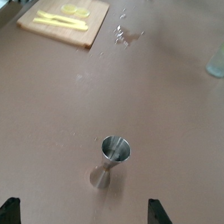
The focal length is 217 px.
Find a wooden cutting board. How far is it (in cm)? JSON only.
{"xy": [85, 32], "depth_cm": 70.7}
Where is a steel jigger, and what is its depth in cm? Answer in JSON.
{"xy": [110, 162], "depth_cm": 33.4}
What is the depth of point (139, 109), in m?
0.570
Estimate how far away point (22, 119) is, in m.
0.470
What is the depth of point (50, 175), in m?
0.408
